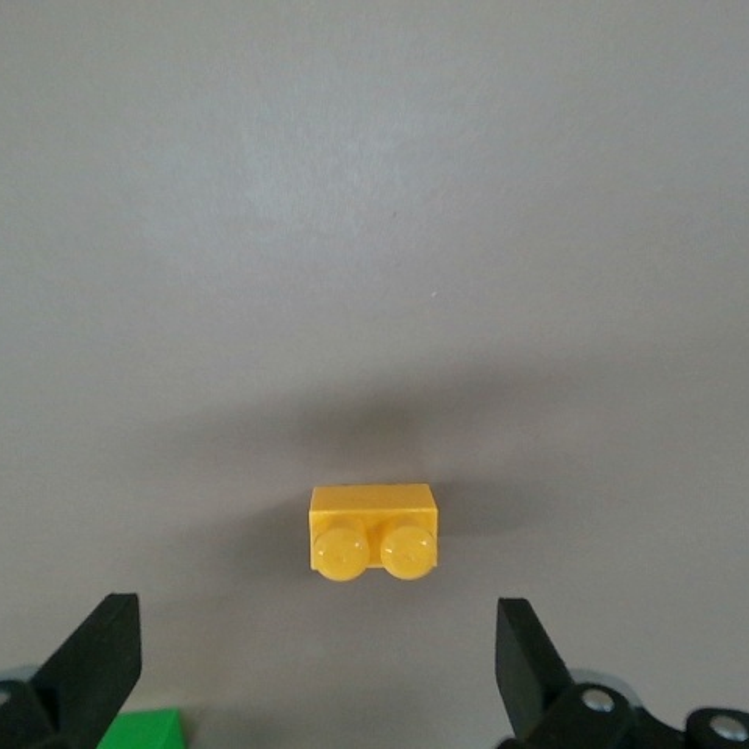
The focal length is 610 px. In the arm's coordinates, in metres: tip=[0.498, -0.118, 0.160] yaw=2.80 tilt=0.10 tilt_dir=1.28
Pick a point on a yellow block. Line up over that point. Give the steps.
Yellow block: at (365, 526)
Going straight down, the gripper lands at: (337, 441)
Error right in the image ≈ 0.014 m
Error up in the image ≈ -0.033 m
Image right, in the arm's axes = (cos(yaw), sin(yaw)) = (cos(2.80), sin(2.80)) = (-0.942, 0.335)
Image up, in the arm's axes = (-sin(yaw), cos(yaw)) = (-0.335, -0.942)
Move = error right · image right + error up · image up = 0.014 · (-0.942, 0.335) + (-0.033) · (-0.335, -0.942) = (-0.002, 0.036) m
Target = tip + move = (0.498, -0.118) + (-0.002, 0.036) = (0.496, -0.082) m
Distance to move = √((-0.002)² + 0.036²) = 0.036 m
Lined up to begin with (within 0.02 m)? 0.036 ≥ 0.02, so no
